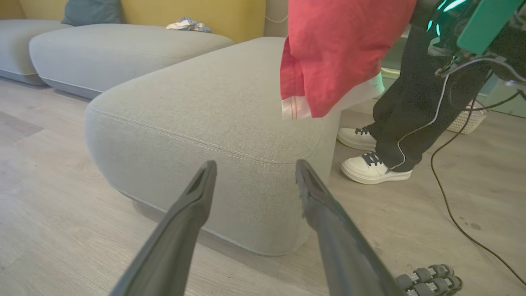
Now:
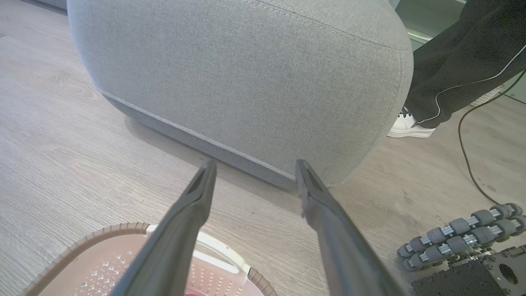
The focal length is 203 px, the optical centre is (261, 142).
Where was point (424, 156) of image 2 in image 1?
[401, 201]
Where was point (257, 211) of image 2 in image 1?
[233, 275]
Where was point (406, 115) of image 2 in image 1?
[377, 163]
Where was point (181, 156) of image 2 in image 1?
hidden
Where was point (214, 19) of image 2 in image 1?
[172, 153]
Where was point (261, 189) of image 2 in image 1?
[238, 253]
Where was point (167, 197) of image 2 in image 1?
hidden
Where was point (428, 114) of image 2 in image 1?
[396, 161]
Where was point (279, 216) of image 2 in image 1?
[251, 279]
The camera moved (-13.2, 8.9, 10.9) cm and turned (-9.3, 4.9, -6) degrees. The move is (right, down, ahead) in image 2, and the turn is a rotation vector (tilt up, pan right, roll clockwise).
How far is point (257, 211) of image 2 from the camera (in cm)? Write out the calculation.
Match in image 1: (233, 275)
Lens distortion: small
Without the rotation = (233, 275) rotated by (9.3, -4.9, 6) degrees = (207, 230)
Disparity in x = 207 − 257 = -50 px
Pixels from centre = 207 − 261 = -54 px
Depth = (focal length × move right − pixels from centre × move ahead) / disparity = (203 × (-13.2) − (-54) × 10.9) / (-50) = (-2679.6 − (-588.6)) / (-50) = -2091 / (-50) = 41.8 cm
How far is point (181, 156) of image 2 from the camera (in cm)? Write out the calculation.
Match in image 1: hidden, so can't triangulate
Estimated depth ≈ 47.1 cm
